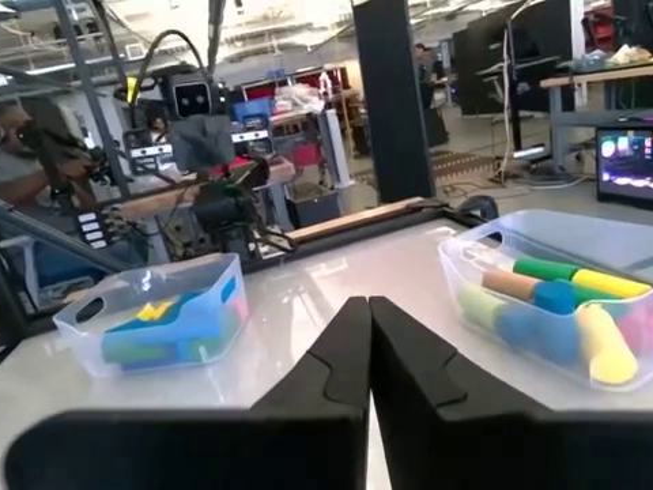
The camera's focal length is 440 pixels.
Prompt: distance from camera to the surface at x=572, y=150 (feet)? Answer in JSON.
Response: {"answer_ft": 12.4}

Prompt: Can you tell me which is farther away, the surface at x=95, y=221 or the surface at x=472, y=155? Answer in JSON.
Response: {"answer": "surface at x=472, y=155"}

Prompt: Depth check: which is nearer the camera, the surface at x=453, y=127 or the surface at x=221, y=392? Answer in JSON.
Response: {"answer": "surface at x=221, y=392"}

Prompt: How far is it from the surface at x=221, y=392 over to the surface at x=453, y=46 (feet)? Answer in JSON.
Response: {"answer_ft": 15.3}

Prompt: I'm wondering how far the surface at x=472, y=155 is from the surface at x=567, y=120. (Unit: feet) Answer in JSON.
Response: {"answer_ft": 3.2}

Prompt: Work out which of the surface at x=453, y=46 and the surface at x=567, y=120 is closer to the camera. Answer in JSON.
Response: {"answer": "surface at x=567, y=120"}

